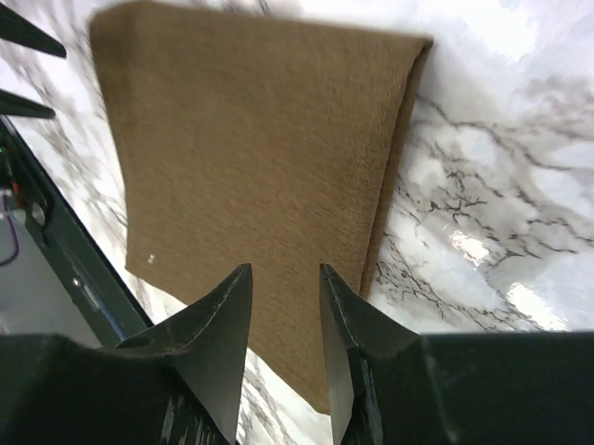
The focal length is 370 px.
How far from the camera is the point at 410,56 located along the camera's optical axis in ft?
0.536

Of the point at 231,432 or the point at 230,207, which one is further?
the point at 230,207

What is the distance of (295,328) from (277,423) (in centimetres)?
11.3

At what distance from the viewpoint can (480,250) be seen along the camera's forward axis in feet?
0.591

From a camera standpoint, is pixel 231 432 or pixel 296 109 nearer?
pixel 231 432

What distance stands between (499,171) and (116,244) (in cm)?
36.8

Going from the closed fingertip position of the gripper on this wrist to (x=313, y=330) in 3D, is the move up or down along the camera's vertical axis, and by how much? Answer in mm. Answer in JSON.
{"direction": "down", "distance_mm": 55}

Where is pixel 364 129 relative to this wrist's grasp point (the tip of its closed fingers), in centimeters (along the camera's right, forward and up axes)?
(3.8, 3.3, 6.7)

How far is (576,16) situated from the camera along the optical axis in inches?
5.38

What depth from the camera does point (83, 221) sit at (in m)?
0.419

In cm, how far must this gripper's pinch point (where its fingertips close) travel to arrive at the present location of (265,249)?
11.1

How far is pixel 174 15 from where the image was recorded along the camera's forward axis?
242mm

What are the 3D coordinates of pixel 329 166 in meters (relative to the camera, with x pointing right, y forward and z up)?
(0.016, 0.204, 0.032)

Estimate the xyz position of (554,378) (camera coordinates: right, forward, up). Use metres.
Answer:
(0.022, 0.031, -0.013)

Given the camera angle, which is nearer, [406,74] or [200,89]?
[406,74]

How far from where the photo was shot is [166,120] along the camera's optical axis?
0.281 metres

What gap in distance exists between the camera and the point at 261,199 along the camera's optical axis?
9.76 inches

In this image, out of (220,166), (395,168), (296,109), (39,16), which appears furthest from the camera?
(39,16)

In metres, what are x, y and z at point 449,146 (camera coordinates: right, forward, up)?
(0.072, 0.174, 0.038)

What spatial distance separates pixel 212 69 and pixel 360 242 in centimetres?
15.1

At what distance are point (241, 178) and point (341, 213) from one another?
82 millimetres

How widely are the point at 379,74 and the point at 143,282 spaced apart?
31.6cm

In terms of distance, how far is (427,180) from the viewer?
0.185m

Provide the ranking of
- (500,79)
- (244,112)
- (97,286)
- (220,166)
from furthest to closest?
1. (97,286)
2. (220,166)
3. (244,112)
4. (500,79)

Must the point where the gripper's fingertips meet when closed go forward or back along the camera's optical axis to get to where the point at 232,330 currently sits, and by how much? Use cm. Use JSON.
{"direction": "back", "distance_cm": 4.7}

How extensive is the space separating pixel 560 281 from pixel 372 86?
12.5cm

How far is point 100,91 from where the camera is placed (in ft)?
1.011
